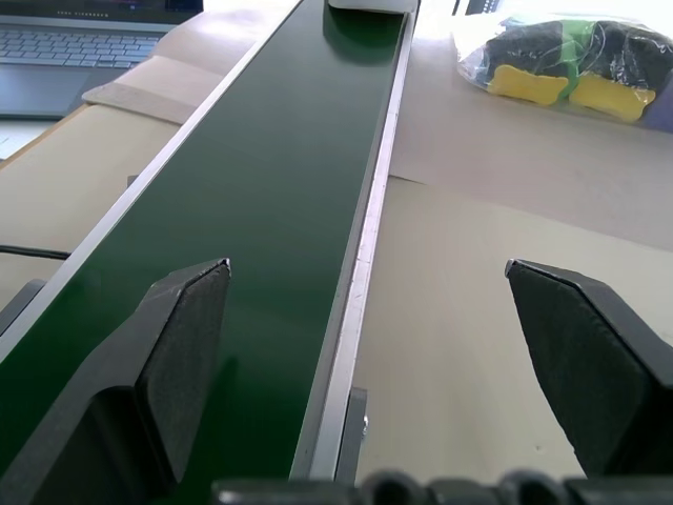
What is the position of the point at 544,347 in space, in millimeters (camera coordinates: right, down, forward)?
(45, 20, 88)

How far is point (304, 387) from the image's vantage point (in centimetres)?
10.9

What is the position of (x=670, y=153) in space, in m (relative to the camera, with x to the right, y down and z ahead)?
(0.308, -0.094, 0.375)

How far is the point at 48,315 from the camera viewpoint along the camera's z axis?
4.68 inches

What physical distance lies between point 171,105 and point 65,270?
22.5cm

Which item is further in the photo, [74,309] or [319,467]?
[74,309]

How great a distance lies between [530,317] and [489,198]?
21.1 cm

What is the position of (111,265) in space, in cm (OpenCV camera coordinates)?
(-7.2, 0.3, 13.2)

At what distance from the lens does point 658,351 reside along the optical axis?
0.063 metres

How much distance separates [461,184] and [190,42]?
29.5 cm

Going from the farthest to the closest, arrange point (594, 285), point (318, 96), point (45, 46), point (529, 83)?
1. point (45, 46)
2. point (529, 83)
3. point (318, 96)
4. point (594, 285)

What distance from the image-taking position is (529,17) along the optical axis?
0.408m

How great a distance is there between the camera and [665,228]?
0.293 m

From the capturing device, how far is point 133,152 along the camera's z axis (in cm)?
28.3

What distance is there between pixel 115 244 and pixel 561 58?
0.416 meters

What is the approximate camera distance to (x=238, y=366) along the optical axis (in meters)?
0.112

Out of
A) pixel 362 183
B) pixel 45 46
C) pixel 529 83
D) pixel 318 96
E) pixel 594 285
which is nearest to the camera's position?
pixel 594 285

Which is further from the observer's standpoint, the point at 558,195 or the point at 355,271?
the point at 558,195

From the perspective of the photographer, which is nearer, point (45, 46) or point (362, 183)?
point (362, 183)

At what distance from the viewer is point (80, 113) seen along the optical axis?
0.308 meters

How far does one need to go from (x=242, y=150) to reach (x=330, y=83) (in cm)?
7.8

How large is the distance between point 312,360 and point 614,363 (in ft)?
0.236

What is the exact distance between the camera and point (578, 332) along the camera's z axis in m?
0.075
